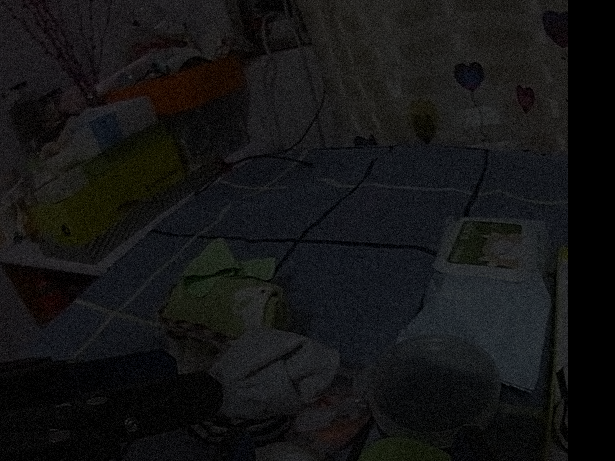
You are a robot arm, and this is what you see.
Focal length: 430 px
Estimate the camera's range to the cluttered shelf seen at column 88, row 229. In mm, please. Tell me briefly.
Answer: 671 mm or so.
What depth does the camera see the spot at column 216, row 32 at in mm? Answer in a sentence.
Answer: I'd say 852 mm.
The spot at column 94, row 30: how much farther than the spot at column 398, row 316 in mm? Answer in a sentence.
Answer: My estimate is 604 mm.
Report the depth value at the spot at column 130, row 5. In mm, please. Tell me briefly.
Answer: About 790 mm.
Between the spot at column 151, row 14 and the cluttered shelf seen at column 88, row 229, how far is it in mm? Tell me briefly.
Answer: approx 479 mm
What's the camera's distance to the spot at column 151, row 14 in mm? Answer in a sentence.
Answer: The spot at column 151, row 14 sits about 808 mm away.
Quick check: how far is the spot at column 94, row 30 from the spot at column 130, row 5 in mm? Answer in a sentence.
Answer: That's roughly 210 mm.
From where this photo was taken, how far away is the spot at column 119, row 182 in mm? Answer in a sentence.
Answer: I'd say 718 mm.
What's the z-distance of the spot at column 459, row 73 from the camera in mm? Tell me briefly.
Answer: Depth: 594 mm.
